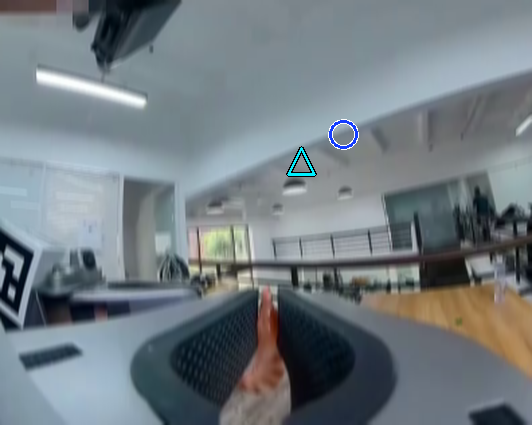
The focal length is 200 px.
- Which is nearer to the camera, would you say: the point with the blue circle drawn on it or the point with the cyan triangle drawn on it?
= point with the blue circle drawn on it
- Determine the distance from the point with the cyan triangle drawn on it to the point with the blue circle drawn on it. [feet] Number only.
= 12.4
